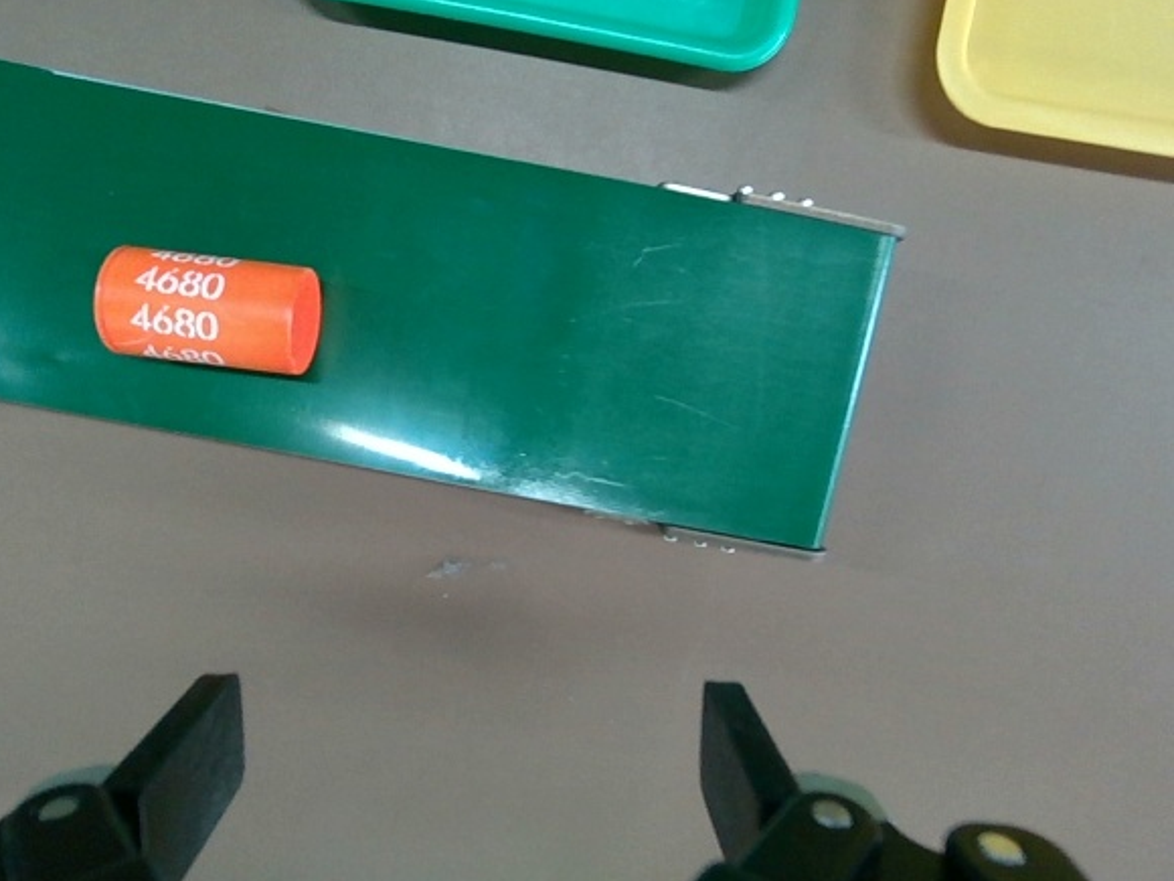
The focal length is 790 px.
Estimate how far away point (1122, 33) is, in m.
0.40
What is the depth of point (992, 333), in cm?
42.6
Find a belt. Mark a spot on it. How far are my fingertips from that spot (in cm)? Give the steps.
Where the fingertips would meet: pixel (479, 700), depth ≈ 16.4 cm
Belt: pixel (488, 312), depth ≈ 35.3 cm
Forward = object depth - fingertip depth = 35.3 - 16.4 = 18.9 cm
Right of the fingertips ≈ -0.8 cm
Down from the fingertips ≈ -10.6 cm
Straight-line distance = √(forward² + right² + down²) = √(18.9² + (-0.8)² + (-10.6)²) = 21.7 cm
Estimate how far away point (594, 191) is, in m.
0.35
